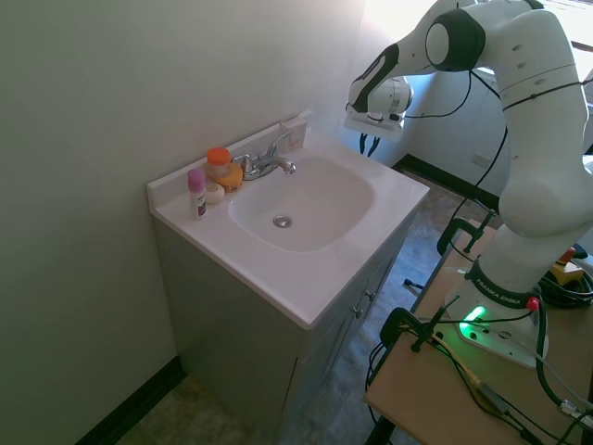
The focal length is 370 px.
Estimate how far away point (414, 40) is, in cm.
81.9
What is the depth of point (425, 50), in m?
0.804
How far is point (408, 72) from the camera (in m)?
0.878
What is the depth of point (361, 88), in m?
0.994
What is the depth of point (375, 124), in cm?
120.6
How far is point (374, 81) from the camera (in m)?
0.935
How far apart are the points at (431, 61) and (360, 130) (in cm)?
42.6
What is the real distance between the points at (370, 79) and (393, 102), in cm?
11.3
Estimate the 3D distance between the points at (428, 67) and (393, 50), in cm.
9.1
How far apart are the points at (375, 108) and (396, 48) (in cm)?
20.0
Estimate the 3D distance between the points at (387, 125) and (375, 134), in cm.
5.2
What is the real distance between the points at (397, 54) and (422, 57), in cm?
6.2
